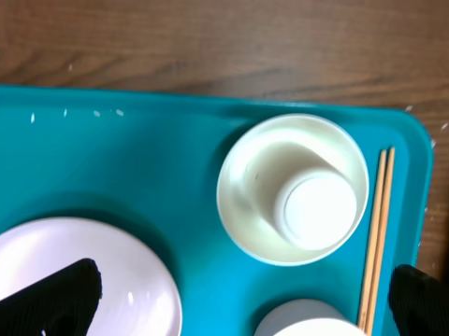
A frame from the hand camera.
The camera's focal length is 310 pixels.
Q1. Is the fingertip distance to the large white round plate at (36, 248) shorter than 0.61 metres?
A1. Yep

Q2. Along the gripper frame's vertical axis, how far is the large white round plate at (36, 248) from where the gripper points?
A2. 0.105 metres down

